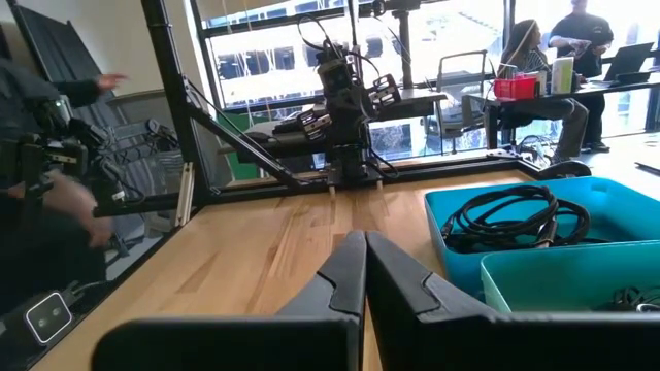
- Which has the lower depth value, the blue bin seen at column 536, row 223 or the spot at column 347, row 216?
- the blue bin seen at column 536, row 223
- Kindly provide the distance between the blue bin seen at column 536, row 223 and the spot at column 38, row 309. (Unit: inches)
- 22.7 inches
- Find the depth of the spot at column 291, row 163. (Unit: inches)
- 46.1 inches
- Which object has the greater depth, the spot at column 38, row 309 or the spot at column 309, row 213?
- the spot at column 309, row 213
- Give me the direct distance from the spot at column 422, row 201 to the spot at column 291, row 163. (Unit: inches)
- 24.4 inches
